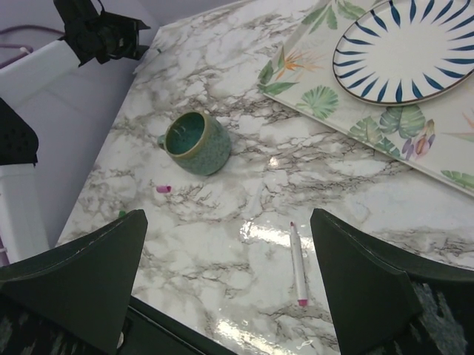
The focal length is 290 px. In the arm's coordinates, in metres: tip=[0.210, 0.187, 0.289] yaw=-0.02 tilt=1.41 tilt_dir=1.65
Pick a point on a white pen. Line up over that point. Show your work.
White pen: pixel (297, 253)
Spot straight below the gripper: (345, 287)
Gap right in the picture ≈ -0.054 m
Gap up in the picture ≈ 0.049 m
Picture right, in the arm's axes = (cos(yaw), sin(yaw)) = (cos(-0.02), sin(-0.02)) = (1.000, -0.020)
Picture up, in the arm's axes = (-sin(yaw), cos(yaw)) = (0.020, 1.000)
Move = gap right · picture right + gap up · picture up = -0.054 · (1.000, -0.020) + 0.049 · (0.020, 1.000) = (-0.053, 0.050) m
Goal = tip + move = (0.210, 0.187) + (-0.053, 0.050) = (0.157, 0.237) m
Length of the move = √((-0.053)² + 0.050²) = 0.073 m
Already lined up (within 0.02 m)? 0.073 ≥ 0.02, so no
